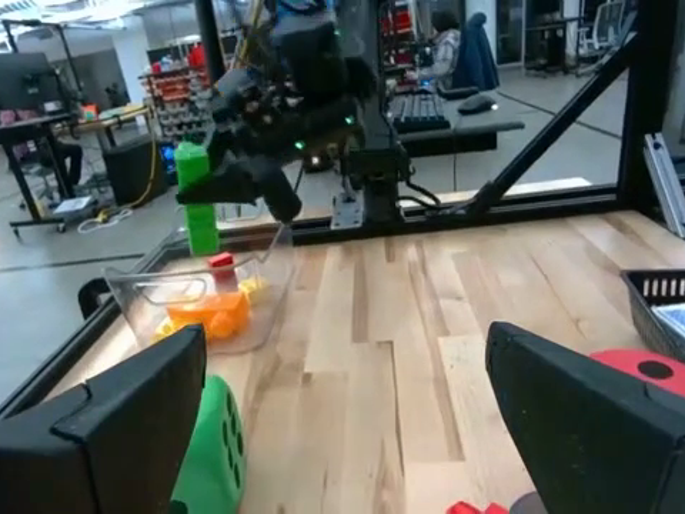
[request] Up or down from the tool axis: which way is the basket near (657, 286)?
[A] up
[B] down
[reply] B
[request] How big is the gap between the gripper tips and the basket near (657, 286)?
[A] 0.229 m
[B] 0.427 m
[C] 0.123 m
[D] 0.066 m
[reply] B
